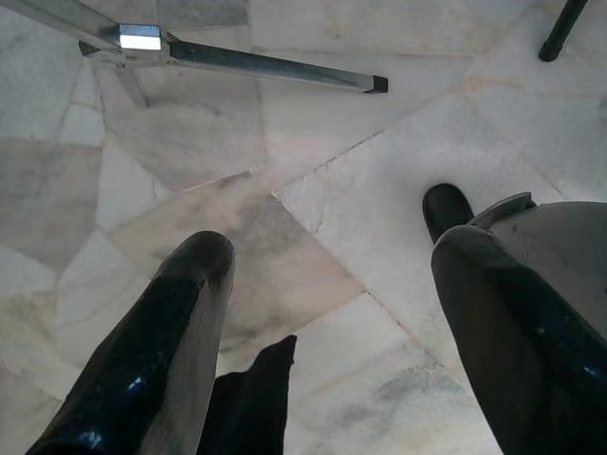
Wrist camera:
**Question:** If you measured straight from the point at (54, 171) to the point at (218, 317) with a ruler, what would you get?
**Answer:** 81.5 cm

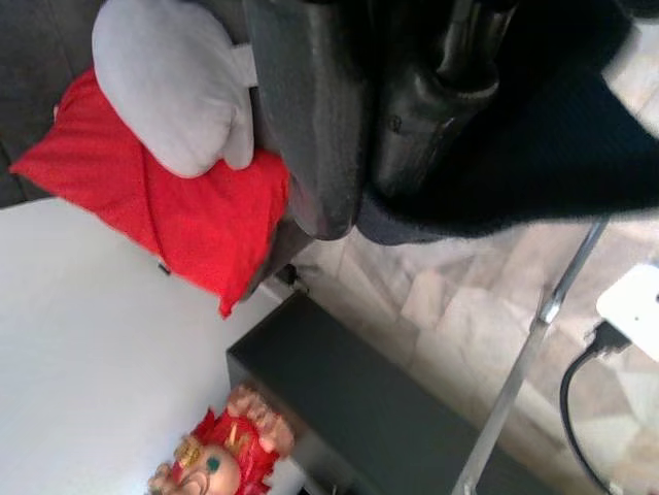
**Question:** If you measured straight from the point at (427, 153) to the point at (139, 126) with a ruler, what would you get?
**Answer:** 65.0 cm

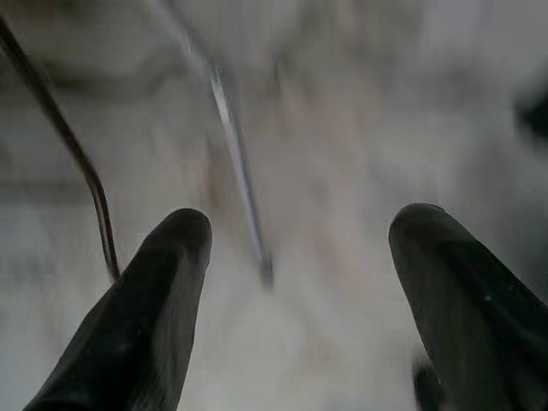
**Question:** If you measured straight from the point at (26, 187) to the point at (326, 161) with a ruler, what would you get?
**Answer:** 77.7 cm

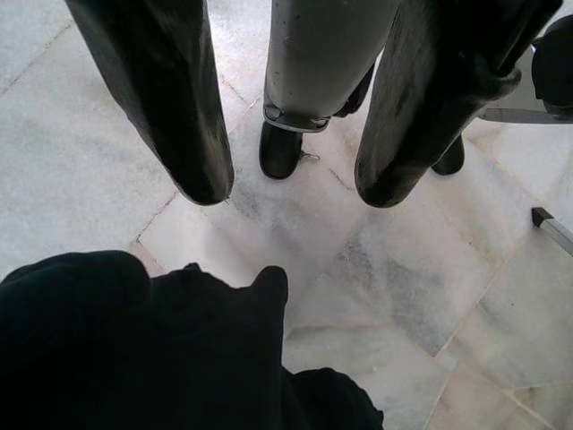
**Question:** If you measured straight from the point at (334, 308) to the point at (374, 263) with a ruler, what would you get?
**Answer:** 10.9 cm

